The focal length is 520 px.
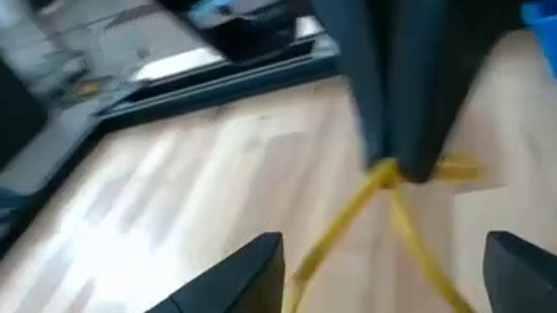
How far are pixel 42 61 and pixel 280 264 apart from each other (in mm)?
4662

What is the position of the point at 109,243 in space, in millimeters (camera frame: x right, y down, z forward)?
(-138, 72, 444)

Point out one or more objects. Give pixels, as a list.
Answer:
- yellowish-tan rubber band [382, 251]

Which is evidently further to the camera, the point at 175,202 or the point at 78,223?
the point at 78,223

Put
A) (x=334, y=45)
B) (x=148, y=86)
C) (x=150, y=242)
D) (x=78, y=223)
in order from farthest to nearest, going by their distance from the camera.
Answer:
(x=148, y=86) → (x=78, y=223) → (x=150, y=242) → (x=334, y=45)

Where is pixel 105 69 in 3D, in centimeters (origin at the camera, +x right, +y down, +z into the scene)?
(-128.4, -65.9, 409.2)

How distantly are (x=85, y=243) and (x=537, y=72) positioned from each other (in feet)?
1.296

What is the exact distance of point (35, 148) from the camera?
3.402 metres

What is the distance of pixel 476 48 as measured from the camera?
121 mm

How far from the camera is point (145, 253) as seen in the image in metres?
0.408

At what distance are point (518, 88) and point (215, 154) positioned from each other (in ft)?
0.883

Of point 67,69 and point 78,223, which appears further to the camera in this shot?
point 67,69

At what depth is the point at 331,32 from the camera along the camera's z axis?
130 millimetres

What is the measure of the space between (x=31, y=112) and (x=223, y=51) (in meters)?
3.708

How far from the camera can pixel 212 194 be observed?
0.434 m

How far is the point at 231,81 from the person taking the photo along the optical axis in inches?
22.04

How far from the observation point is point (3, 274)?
1.566ft

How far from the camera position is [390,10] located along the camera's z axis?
127mm
